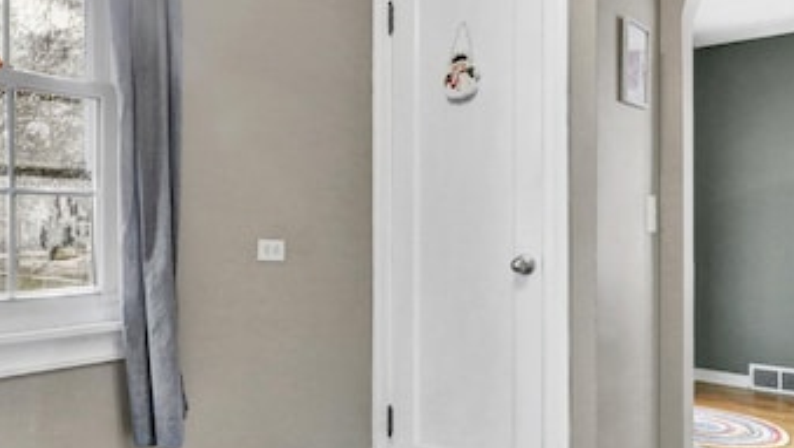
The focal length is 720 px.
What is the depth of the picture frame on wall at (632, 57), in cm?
247.1
